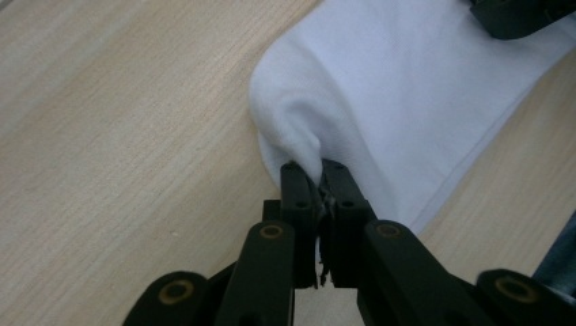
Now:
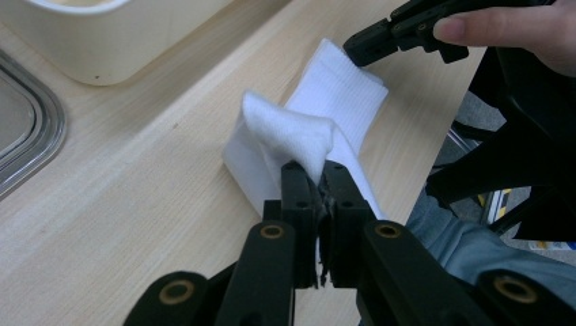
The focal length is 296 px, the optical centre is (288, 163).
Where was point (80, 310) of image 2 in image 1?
[78, 225]
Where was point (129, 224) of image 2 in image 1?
[149, 103]
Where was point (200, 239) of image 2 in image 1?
[259, 138]
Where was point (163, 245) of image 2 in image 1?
[201, 141]
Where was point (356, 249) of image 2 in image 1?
on the gripper
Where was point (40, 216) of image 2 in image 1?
[14, 77]
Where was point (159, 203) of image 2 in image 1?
[195, 73]
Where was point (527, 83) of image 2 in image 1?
out of view
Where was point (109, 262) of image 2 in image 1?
[118, 159]
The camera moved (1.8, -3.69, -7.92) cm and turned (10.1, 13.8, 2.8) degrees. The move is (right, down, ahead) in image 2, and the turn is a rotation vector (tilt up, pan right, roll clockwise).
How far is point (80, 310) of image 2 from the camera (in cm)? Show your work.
Match in image 1: (78, 225)
Lens distortion: small
Corrected for the turn = (78, 225) rotated by (-10.1, -13.8, -2.8) degrees = (-70, 323)
Disparity in x = -70 - 80 = -150 px
Pixels from centre = -70 - 288 = -358 px
Depth = (focal length × move right - pixels from centre × move ahead) / disparity = (296 × 1.8 - (-358) × (-7.92)) / (-150) = (532.8 - 2835.36) / (-150) = -2302.56 / (-150) = 15.4 cm
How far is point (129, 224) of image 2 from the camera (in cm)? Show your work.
Match in image 1: (149, 103)
Lens distortion: small
Corrected for the turn = (149, 103) rotated by (-10.1, -13.8, -2.8) degrees = (51, 161)
Disparity in x = 51 - 129 = -78 px
Pixels from centre = 51 - 288 = -237 px
Depth = (focal length × move right - pixels from centre × move ahead) / disparity = (296 × 1.8 - (-237) × (-7.92)) / (-78) = (532.8 - 1877.04) / (-78) = -1344.24 / (-78) = 17.2 cm
